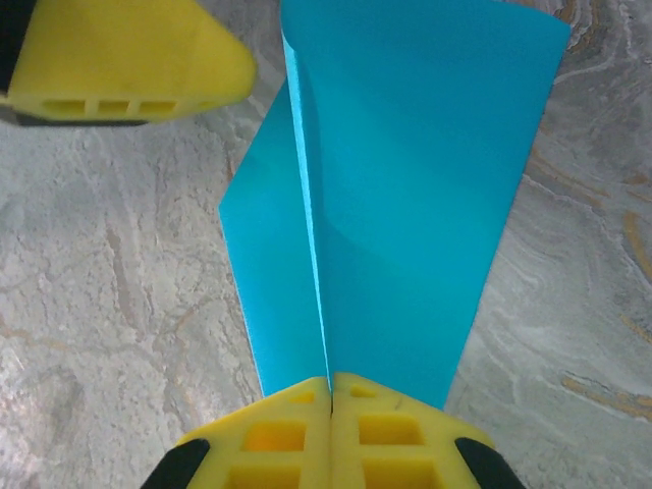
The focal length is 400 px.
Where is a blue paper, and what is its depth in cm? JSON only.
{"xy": [418, 96], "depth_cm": 13.8}
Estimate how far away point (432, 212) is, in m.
0.125
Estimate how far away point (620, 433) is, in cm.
9.5
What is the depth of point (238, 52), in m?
0.122
